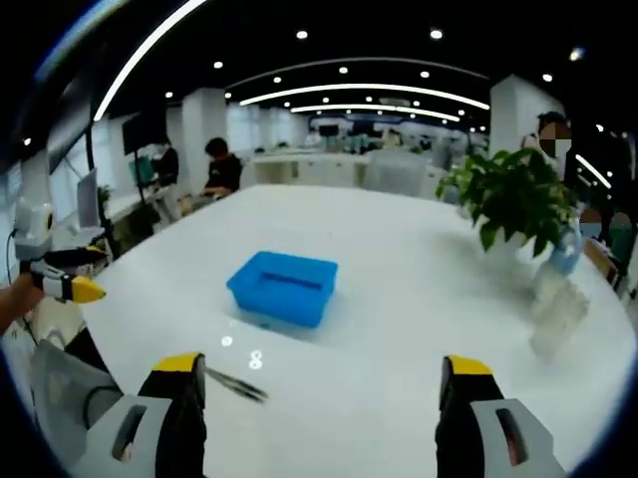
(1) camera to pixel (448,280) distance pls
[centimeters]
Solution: 38.3
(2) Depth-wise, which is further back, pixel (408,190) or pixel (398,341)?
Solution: pixel (408,190)
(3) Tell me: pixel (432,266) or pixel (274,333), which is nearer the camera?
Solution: pixel (274,333)
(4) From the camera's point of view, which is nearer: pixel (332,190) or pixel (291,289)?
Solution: pixel (291,289)
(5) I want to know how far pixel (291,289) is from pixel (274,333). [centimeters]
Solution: 9.8
